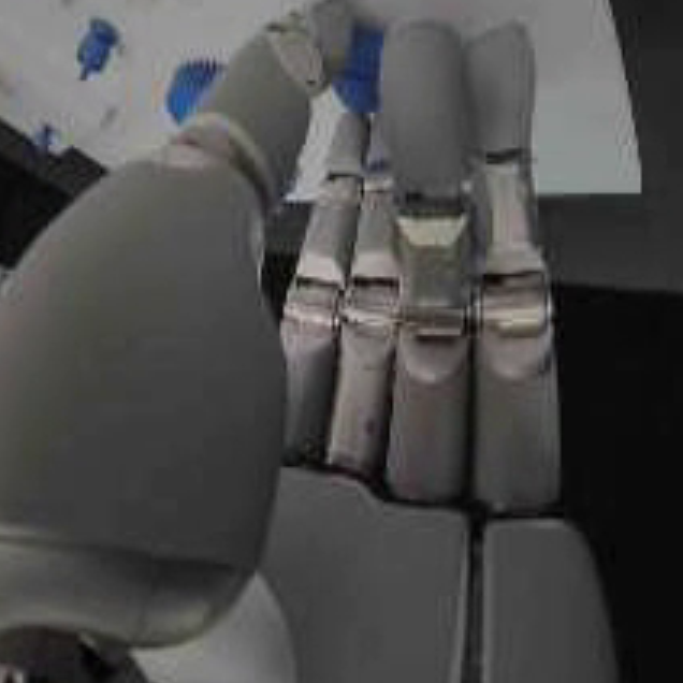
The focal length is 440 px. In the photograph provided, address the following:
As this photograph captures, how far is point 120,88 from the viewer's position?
0.179m

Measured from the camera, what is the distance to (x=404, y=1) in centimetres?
9.8

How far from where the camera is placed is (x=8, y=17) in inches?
5.24

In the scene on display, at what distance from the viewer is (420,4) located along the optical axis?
9.8 cm

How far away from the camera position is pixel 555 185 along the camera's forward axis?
0.501ft

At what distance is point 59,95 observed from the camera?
18.4 centimetres

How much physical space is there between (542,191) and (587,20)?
0.248 ft

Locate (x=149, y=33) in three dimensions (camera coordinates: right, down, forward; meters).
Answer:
(-0.069, -0.091, 0.132)

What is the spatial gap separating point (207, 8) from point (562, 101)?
0.113m

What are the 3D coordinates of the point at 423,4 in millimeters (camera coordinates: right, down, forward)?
(24, -67, 98)

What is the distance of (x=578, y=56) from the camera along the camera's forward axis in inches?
3.85

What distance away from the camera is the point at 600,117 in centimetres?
11.4

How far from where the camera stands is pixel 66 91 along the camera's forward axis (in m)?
0.182

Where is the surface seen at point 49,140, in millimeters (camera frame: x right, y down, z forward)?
(-194, -103, 231)
